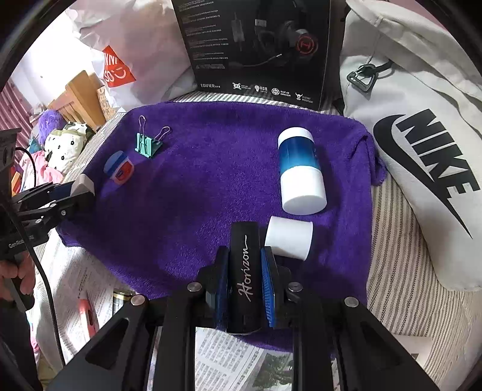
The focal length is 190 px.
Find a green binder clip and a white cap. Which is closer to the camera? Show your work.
Green binder clip: at (148, 146), depth: about 20.5 cm
White cap: at (288, 236), depth: about 12.3 cm
Compare the depths: 12.3 < 20.5
Closer: white cap
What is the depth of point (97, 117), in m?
0.559
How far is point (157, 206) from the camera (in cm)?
17.7
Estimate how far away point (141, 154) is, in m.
0.218
